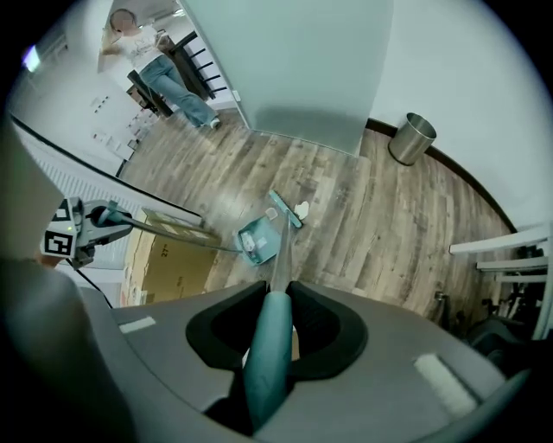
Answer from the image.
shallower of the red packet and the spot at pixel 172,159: not in view
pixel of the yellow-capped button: not in view
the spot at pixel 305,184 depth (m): 0.783
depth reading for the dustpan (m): 0.743
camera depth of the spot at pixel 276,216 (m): 0.769
